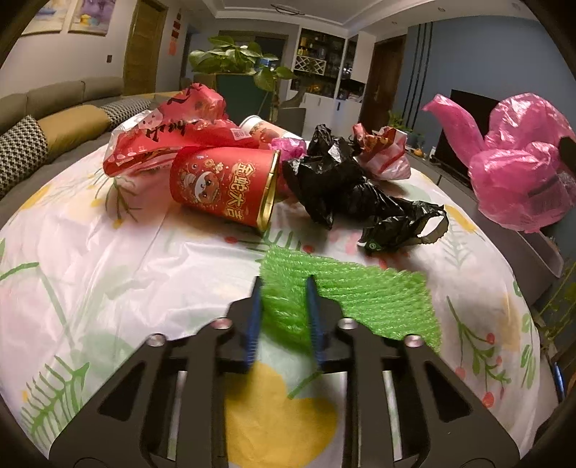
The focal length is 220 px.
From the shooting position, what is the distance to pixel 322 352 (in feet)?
0.221

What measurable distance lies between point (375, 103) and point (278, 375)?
4.280m

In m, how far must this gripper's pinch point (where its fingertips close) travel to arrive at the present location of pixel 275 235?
0.059

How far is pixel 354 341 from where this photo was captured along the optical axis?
0.067 meters

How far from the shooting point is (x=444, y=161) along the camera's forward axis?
1.686 meters

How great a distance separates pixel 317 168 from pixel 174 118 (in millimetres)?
135

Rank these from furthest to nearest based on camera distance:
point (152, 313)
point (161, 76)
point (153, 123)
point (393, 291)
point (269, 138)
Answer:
point (161, 76), point (269, 138), point (153, 123), point (393, 291), point (152, 313)

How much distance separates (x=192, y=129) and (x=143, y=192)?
0.083m

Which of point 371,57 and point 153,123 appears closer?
point 153,123

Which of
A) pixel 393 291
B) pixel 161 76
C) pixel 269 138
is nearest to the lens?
pixel 393 291

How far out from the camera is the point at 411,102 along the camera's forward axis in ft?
7.471

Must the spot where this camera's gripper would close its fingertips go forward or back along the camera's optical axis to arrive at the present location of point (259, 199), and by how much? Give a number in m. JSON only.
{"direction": "forward", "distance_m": 0.023}

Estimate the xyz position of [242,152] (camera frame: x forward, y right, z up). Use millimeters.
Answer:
(167, -36, 63)

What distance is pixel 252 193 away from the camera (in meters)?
0.154

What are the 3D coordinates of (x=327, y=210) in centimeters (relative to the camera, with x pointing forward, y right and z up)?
(19.0, 3.6, 1.7)

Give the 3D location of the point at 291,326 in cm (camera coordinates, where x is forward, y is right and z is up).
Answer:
(10.4, 0.3, -4.9)

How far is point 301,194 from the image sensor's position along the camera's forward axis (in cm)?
17.8

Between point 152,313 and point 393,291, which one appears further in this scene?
point 393,291

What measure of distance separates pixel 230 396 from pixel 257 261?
0.092 m

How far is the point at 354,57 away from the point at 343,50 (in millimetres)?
569

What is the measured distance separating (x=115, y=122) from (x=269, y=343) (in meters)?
1.873

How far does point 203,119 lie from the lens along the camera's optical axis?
0.550 ft

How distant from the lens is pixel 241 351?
0.217ft

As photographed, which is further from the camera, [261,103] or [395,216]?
[261,103]

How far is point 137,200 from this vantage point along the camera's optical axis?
0.563 feet

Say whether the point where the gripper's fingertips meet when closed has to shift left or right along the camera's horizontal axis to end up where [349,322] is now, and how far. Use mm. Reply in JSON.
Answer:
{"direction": "right", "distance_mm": 25}

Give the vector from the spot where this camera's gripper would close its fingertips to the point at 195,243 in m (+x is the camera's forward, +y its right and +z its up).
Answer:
(0.020, -0.065, 0.026)
